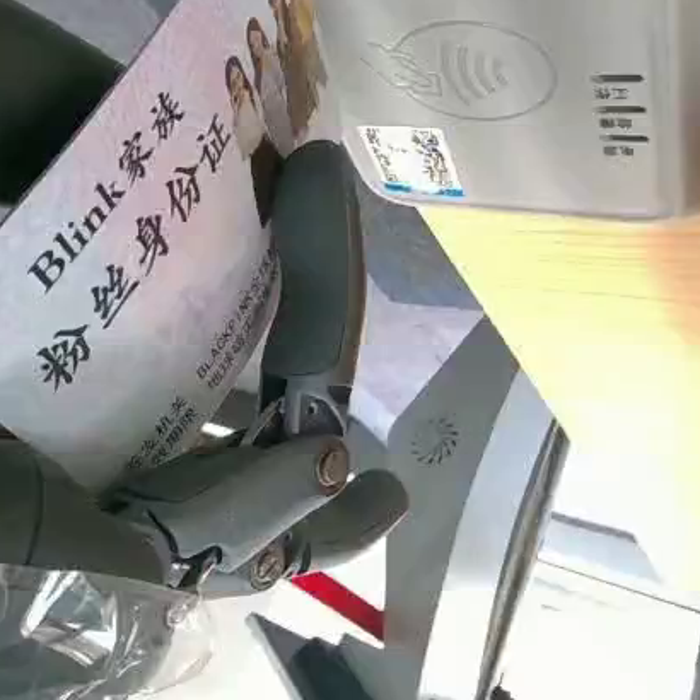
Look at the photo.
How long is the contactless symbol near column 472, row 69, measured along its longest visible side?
38 millimeters.
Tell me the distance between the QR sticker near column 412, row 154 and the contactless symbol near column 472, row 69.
35 millimeters.
